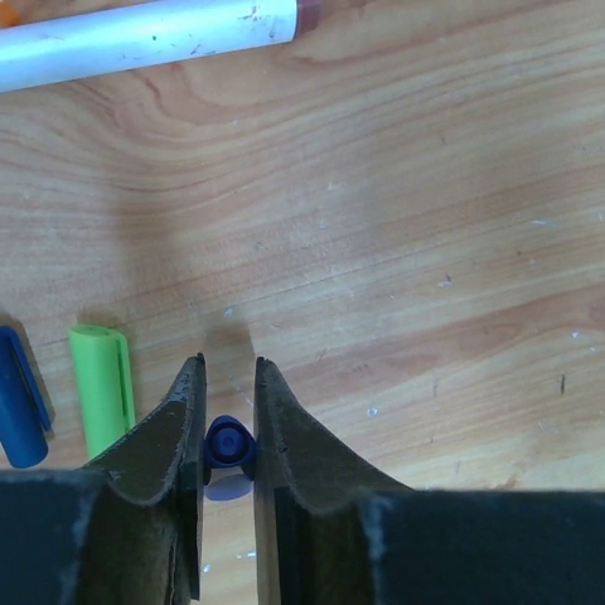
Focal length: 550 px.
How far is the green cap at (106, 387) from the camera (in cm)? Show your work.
Real size ≈ 1.4 cm
Edge pixels: (79, 392), (131, 383)
Size in the image = √((131 - 79)² + (392 - 383)²) = 53 px
Distance from the camera = focal length × real size / size in the image = 550 × 1.4 / 53 = 14.5 cm
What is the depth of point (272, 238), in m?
0.15
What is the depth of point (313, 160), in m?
0.14
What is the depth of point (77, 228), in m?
0.14
